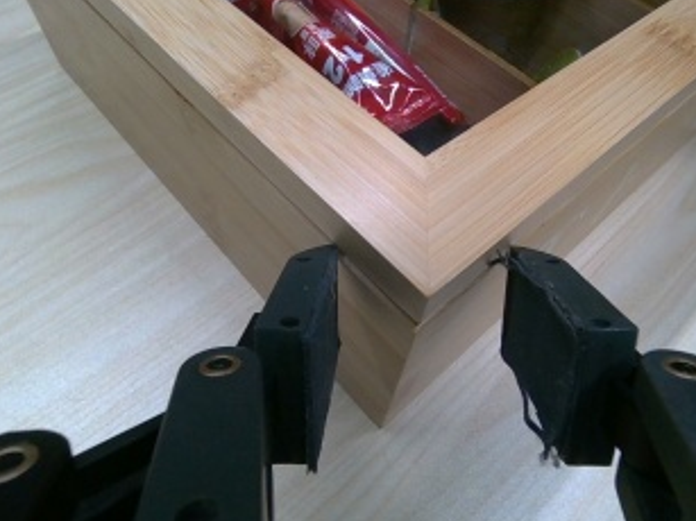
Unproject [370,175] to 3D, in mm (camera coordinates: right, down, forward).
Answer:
(4, -15, 89)

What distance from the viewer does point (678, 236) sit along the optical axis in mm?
203

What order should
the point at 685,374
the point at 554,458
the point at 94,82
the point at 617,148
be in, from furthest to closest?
1. the point at 94,82
2. the point at 554,458
3. the point at 617,148
4. the point at 685,374

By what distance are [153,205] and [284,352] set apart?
0.152m

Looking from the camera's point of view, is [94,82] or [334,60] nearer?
[334,60]

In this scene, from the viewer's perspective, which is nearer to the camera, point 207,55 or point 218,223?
point 207,55

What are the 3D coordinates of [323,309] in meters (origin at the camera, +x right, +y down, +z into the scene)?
(-0.004, 0.008, 0.079)

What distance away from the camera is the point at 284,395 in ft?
0.241

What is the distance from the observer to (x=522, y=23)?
0.571 feet

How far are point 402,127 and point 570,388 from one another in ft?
0.268

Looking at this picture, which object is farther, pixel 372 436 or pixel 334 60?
pixel 372 436

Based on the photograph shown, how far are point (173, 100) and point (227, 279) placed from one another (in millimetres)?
76

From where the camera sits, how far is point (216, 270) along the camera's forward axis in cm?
18.6

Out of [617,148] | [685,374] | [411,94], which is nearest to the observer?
[685,374]

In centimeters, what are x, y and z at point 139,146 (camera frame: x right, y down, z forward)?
(-8.3, -4.6, 20.4)

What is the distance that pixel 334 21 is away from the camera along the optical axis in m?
0.160

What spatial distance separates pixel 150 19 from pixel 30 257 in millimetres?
117

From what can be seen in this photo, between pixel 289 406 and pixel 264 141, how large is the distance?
48 mm

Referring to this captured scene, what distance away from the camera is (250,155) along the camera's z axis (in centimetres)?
10.1

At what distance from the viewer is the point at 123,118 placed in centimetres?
19.8

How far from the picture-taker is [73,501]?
6.1 cm

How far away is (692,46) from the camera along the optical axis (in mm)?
122

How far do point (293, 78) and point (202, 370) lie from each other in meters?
0.063
